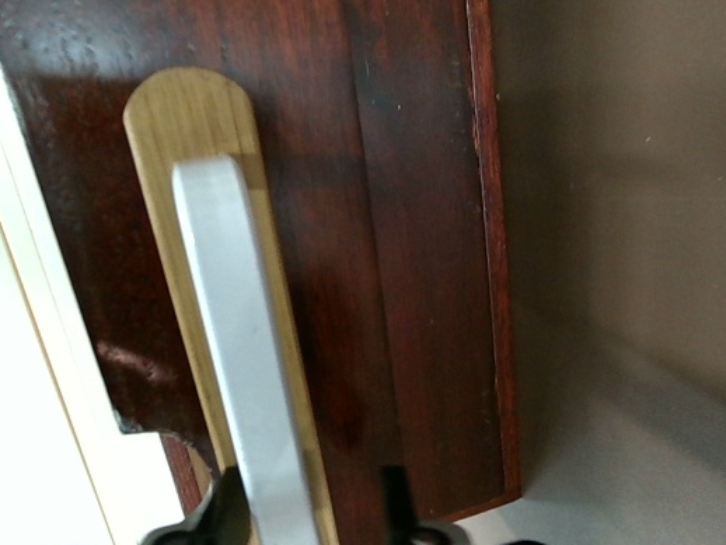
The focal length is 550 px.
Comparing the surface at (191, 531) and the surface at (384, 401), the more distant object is the surface at (384, 401).
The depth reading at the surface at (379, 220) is 24.3 centimetres.
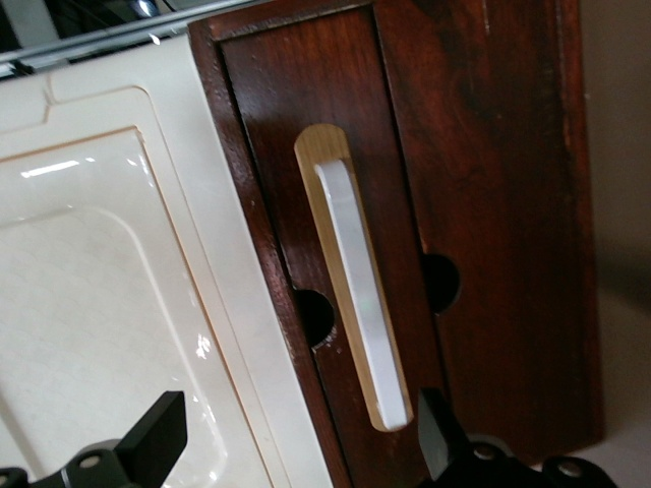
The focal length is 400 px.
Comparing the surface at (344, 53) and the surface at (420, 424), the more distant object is the surface at (344, 53).
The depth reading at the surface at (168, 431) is 13.0 centimetres.
